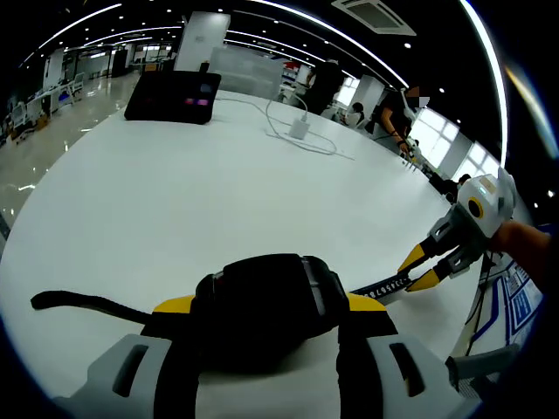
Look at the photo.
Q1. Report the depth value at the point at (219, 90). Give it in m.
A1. ~0.76 m

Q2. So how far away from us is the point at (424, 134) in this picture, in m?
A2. ~3.86 m

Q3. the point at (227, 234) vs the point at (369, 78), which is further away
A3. the point at (369, 78)

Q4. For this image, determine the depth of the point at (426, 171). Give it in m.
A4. ~3.54 m

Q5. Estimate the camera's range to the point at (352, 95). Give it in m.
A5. ~4.85 m

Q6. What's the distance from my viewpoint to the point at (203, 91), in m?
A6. ~0.35 m

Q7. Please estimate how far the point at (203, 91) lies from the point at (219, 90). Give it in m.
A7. ~0.53 m

